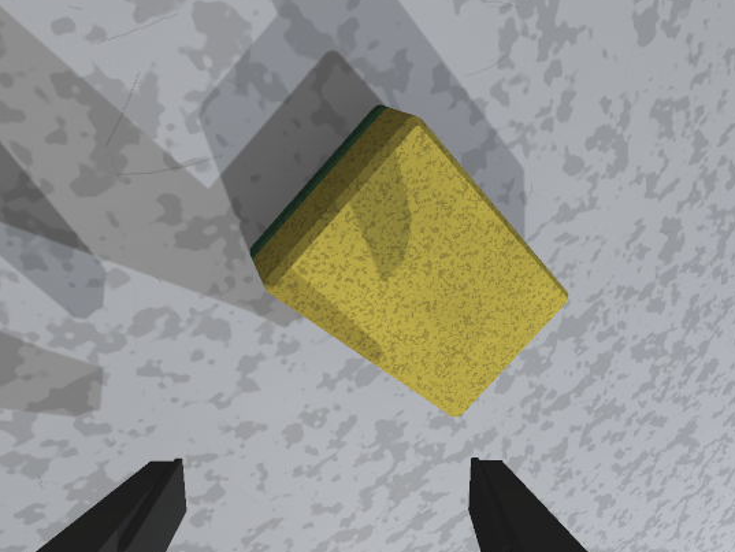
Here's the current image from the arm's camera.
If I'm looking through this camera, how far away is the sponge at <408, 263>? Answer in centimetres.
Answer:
14.1 centimetres
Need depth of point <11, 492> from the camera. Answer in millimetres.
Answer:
153 millimetres
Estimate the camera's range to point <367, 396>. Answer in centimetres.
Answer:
19.1 centimetres
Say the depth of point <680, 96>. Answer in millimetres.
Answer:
187 millimetres
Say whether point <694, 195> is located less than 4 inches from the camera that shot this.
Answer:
No
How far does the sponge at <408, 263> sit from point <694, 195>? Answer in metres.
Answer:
0.150 metres
